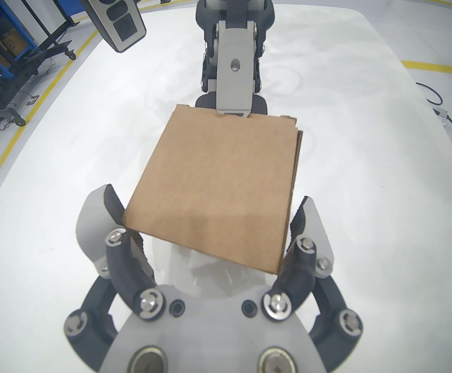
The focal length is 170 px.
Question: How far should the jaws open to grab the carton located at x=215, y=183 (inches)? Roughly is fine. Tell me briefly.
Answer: Around 3 inches, I'd say.

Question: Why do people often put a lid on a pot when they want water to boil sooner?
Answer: A lid traps heat and steam, so the water warms up faster.

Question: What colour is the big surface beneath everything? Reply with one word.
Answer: White

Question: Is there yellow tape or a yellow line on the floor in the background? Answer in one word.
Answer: Yes

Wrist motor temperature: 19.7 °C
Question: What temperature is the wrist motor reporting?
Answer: The wrist motor is reporting 19.7 °C.

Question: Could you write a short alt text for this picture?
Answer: A robot gripper reaches around a flat brown cardboard piece above a white surface, with another robotic arm at the far side.

